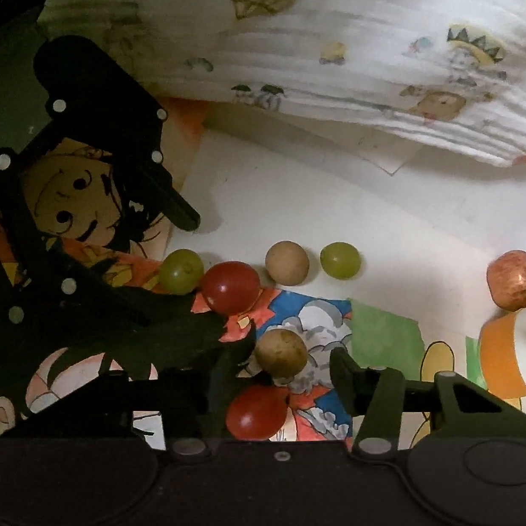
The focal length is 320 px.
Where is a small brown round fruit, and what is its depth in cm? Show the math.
Location: (279, 349)
Edges: (262, 334), (299, 371)
Size in pixels = sqrt((299 - 262)^2 + (371 - 334)^2) = 52 px
Actual size: about 2.8 cm
Depth = focal length * actual size / size in pixels = 320 * 2.8 / 52 = 17.2 cm
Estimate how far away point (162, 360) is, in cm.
15.8
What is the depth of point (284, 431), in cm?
16.4
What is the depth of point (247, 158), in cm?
23.1
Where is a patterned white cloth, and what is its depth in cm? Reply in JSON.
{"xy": [496, 74], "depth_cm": 12.2}
